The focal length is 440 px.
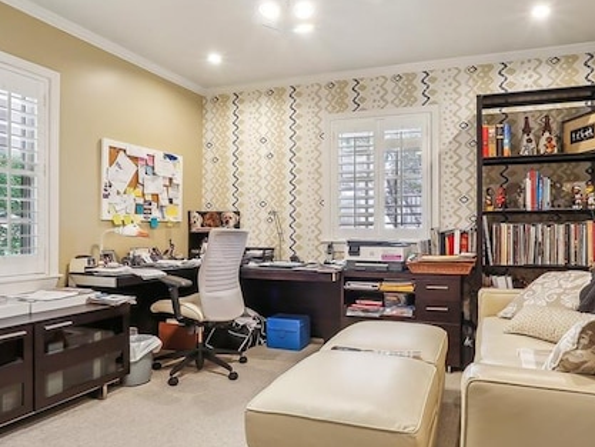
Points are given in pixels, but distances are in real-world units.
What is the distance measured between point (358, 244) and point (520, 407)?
102 inches

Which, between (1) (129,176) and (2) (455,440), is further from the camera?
(1) (129,176)

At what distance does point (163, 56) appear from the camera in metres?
3.88

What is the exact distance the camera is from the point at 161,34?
346 centimetres

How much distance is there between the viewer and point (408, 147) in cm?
387

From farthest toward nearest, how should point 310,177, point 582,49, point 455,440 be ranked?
point 310,177
point 582,49
point 455,440

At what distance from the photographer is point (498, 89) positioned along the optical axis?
3.62 meters

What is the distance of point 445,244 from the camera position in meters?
3.58

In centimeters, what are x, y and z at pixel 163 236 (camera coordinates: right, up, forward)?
(-122, -12, 414)

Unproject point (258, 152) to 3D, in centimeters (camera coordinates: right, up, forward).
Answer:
(-37, 71, 449)

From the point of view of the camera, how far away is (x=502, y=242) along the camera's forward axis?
3259mm

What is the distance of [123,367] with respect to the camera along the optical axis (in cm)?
287

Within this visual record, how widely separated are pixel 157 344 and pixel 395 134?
2617mm

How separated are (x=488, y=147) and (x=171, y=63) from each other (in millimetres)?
2803

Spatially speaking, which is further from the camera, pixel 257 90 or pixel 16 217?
pixel 257 90

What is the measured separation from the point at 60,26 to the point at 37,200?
1.24 metres

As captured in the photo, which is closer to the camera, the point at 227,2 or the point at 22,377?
the point at 22,377

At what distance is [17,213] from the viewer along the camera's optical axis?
9.73ft

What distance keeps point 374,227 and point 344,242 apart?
32cm

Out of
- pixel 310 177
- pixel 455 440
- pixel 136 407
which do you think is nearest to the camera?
pixel 455 440

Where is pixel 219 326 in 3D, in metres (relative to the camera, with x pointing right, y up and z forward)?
(-0.57, -0.77, 3.28)

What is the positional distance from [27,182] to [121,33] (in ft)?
4.27

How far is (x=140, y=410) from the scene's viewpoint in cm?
256
